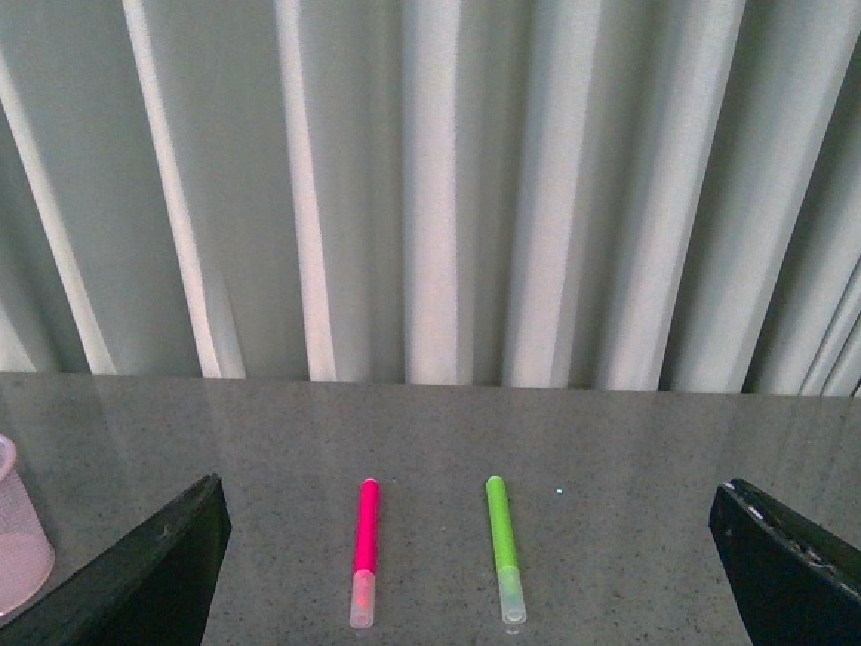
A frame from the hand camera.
Sideways adjustment for the pink pen at (366, 541)?
1. 4.2 cm to the left
2. 4.2 cm to the right
Answer:
1. 4.2 cm to the left
on the wrist cam picture how far up or down is the pink pen at (366, 541) from where the fingers aim
1. 26.3 cm down
2. 26.3 cm up
Answer:
1. 26.3 cm down
How far does the TCP still need to travel forward to reach the level of the pink pen at (366, 541)?
1. 14.4 cm
2. 23.6 cm
Answer:
2. 23.6 cm
